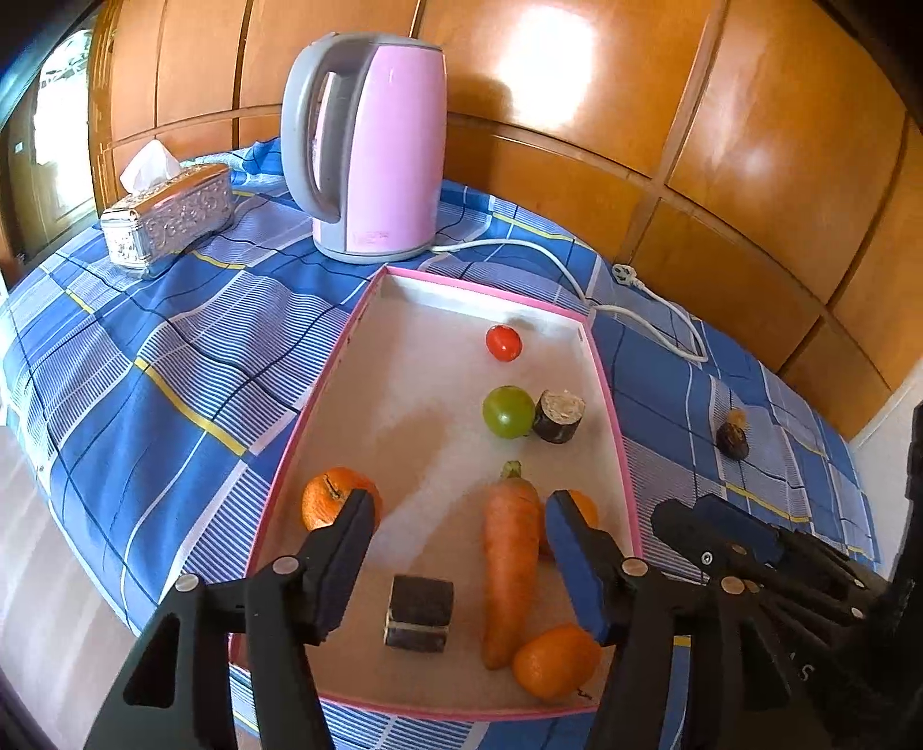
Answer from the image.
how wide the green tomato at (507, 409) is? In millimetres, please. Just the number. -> 32
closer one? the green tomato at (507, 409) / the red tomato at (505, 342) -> green tomato
